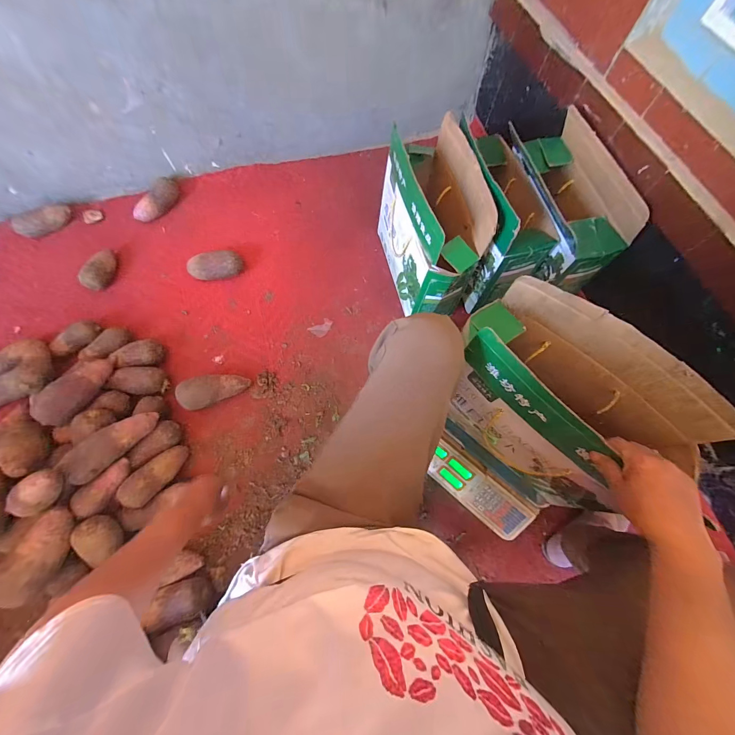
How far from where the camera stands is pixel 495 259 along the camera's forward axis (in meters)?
0.718

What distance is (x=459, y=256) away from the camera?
0.698m

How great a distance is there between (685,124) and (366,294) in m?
0.722

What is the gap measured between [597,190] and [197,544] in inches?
46.70

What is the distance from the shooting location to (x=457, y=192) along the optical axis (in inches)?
30.23

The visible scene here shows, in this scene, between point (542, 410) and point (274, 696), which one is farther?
point (542, 410)

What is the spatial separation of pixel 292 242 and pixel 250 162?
319 millimetres

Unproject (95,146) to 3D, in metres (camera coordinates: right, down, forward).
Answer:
(-0.753, -0.610, 0.878)

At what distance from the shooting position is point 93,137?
860 millimetres

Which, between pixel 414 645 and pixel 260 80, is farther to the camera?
pixel 260 80

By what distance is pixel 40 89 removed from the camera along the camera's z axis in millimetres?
740

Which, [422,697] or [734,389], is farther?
[734,389]

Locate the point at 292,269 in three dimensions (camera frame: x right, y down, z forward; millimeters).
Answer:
(-229, -300, 971)

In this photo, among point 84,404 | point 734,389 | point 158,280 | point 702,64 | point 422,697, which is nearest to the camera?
point 422,697

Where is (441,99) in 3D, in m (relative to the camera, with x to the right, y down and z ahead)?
(0.238, -0.858, 1.019)

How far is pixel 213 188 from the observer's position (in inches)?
40.07

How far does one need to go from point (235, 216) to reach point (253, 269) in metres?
0.215

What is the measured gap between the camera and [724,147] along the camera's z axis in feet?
1.761

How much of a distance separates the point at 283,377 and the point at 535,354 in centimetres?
60.3

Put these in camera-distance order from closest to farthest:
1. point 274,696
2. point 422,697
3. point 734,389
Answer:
point 274,696 < point 422,697 < point 734,389

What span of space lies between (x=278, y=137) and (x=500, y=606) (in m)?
1.276

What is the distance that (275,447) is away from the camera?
79.3 centimetres

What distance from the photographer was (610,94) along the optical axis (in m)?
0.657
